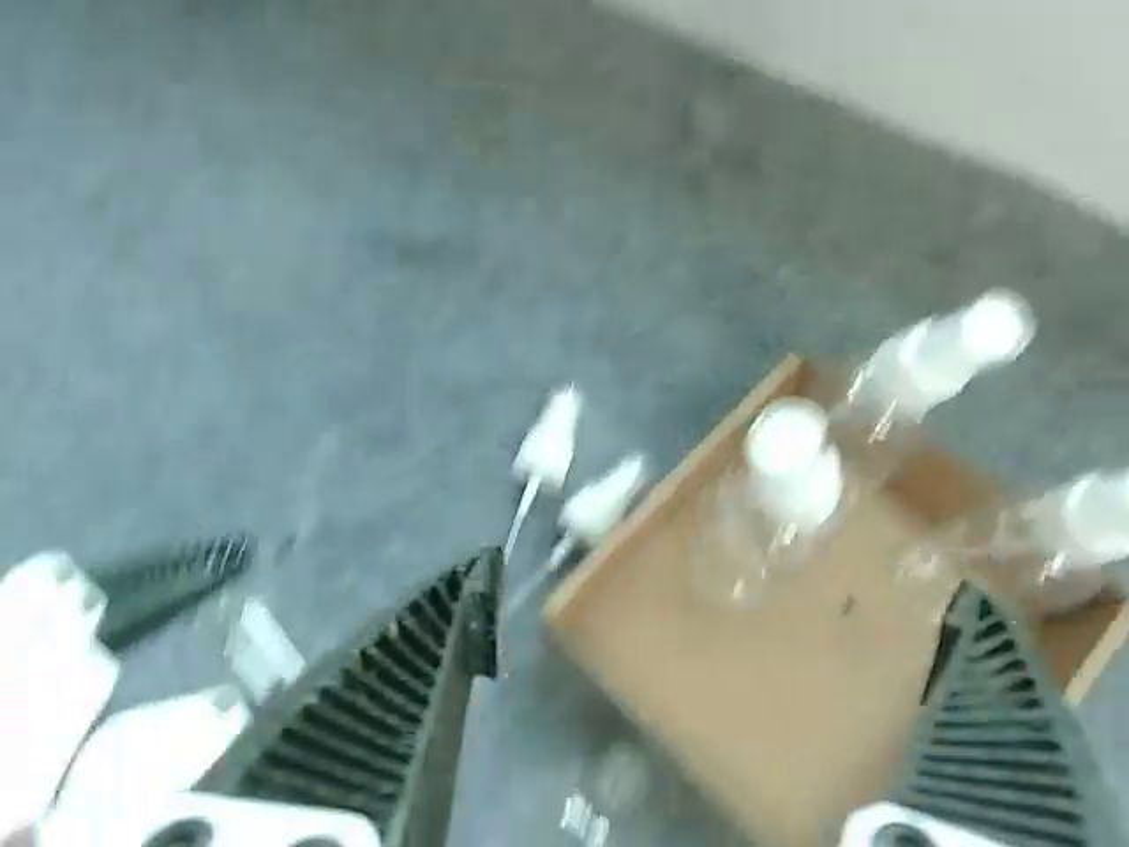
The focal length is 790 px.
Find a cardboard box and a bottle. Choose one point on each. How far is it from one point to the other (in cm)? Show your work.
Cardboard box: at (782, 704), depth: about 30.6 cm
Bottle: at (1045, 551), depth: about 23.2 cm
Gap in the image plane: about 9.1 cm
Depth gap = 30.6 - 23.2 = 7.4 cm
Total distance = sqrt(gap in the image plane^2 + depth gap^2) = sqrt(9.1^2 + 7.4^2) = 11.7 cm
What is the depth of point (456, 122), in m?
0.422
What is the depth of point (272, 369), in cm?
36.6
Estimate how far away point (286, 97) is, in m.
0.432
